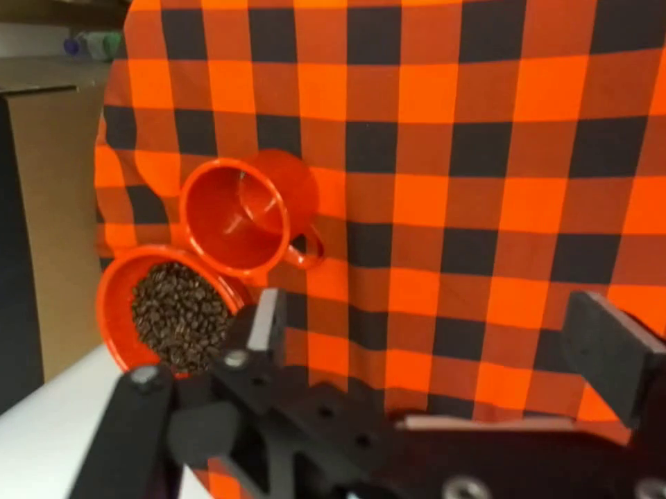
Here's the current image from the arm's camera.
In this image, the depth of pixel (6,380) is roughly 58.4 centimetres.
Of the two, the cardboard box at (55,229) and the red mug at (291,187), the one nearest the camera is the red mug.
Of pixel (660,267) and pixel (466,405), the camera is farther from pixel (466,405).
From the red mug at (291,187) to the cardboard box at (55,229) it is 38.0 centimetres.
Going straight from pixel (466,405) to pixel (286,173) covers 26.1 centimetres.
Compared with pixel (286,173), pixel (109,227) is farther from the lens by 14.8 centimetres.
The distance from the camera to pixel (119,229) minus the distance to pixel (359,86) comes out to 14.1 centimetres.
